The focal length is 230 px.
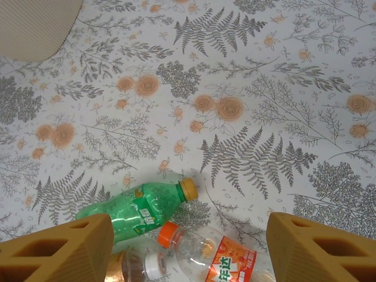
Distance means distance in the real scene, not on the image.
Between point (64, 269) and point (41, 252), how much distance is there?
0.018 m

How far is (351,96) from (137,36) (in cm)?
36.6

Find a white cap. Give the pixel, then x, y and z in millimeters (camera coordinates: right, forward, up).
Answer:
[154,266], at (-41, 276, -151)

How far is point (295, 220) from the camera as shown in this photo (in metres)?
0.084

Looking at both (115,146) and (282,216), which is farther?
(115,146)

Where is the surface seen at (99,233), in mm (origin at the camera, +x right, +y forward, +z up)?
(-32, 82, -33)

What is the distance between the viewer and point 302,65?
0.347 metres

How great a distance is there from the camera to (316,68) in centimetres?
34.1

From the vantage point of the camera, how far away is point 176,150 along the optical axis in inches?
13.92

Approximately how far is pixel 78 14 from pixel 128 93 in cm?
23.6

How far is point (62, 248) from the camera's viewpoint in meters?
0.066

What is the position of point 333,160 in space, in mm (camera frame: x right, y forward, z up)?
(190, 303, -26)

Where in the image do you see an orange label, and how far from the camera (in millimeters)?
[217, 257], 249 millimeters

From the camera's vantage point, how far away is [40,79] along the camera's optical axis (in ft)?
1.487

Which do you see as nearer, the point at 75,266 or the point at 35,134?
the point at 75,266

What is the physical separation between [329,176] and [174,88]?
25.9 cm

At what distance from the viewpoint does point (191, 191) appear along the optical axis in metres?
0.301

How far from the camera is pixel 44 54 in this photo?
0.452 m

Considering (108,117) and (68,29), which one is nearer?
(108,117)
